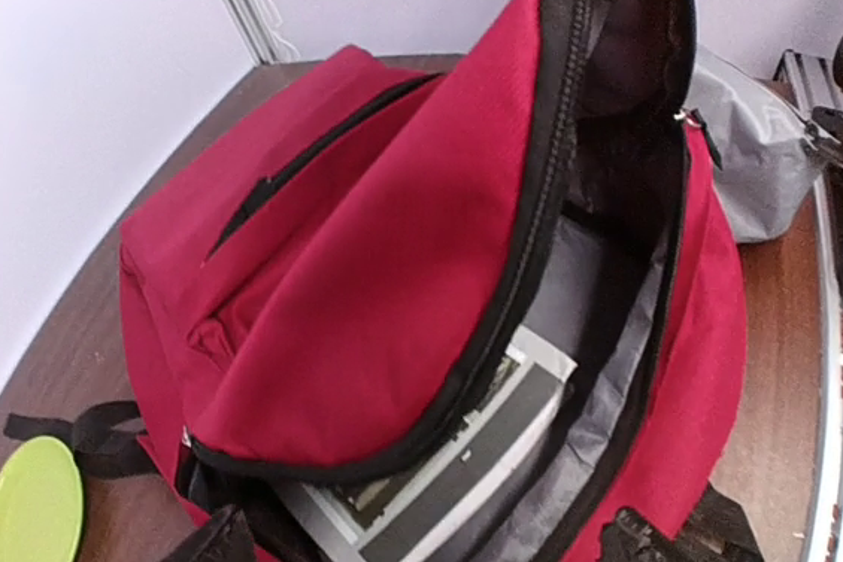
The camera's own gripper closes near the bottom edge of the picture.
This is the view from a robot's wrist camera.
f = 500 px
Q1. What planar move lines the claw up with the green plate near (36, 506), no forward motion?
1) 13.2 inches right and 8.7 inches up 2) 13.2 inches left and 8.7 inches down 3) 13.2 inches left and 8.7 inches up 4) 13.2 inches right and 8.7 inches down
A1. 2) 13.2 inches left and 8.7 inches down

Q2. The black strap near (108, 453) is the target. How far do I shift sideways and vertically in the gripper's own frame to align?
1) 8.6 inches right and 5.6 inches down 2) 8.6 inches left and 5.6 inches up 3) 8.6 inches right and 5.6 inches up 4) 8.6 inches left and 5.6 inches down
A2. 4) 8.6 inches left and 5.6 inches down

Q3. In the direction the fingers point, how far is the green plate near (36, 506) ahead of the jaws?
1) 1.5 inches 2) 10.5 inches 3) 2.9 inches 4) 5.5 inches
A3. 4) 5.5 inches

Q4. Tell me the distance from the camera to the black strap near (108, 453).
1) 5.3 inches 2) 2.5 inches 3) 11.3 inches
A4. 3) 11.3 inches

